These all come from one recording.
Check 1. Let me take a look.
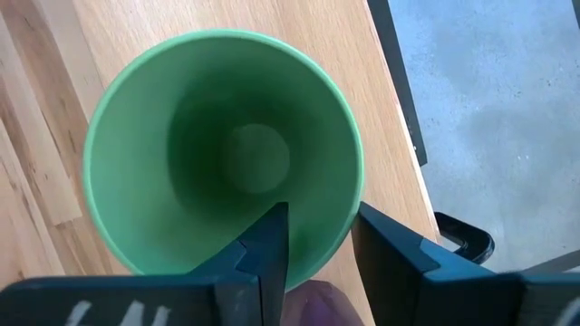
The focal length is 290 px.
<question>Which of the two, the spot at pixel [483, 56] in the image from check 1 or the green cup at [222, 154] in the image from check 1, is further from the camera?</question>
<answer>The spot at pixel [483, 56] in the image from check 1</answer>
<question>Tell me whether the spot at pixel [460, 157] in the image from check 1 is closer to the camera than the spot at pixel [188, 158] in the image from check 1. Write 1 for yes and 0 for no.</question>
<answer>0</answer>
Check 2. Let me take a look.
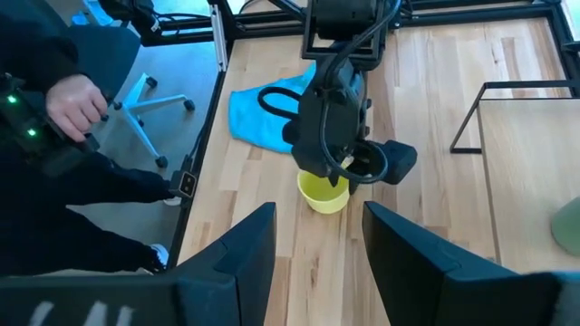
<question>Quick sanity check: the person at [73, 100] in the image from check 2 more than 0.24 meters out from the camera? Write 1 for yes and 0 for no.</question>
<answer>1</answer>
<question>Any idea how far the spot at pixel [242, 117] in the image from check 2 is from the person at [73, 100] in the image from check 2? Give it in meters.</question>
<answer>Approximately 0.307 meters</answer>
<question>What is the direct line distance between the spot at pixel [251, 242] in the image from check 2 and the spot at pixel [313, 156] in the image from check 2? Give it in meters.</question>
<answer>Approximately 0.271 meters</answer>
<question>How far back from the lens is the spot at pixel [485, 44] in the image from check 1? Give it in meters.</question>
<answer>Approximately 1.272 meters</answer>
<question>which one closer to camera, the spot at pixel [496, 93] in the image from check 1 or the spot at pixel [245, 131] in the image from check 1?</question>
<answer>The spot at pixel [245, 131] in the image from check 1</answer>
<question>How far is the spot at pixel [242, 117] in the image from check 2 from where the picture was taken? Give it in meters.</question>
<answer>Approximately 0.660 meters</answer>
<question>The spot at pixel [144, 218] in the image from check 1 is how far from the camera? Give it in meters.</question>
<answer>Approximately 0.109 meters</answer>
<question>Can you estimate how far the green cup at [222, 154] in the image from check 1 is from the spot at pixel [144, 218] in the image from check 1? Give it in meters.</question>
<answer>Approximately 0.080 meters</answer>
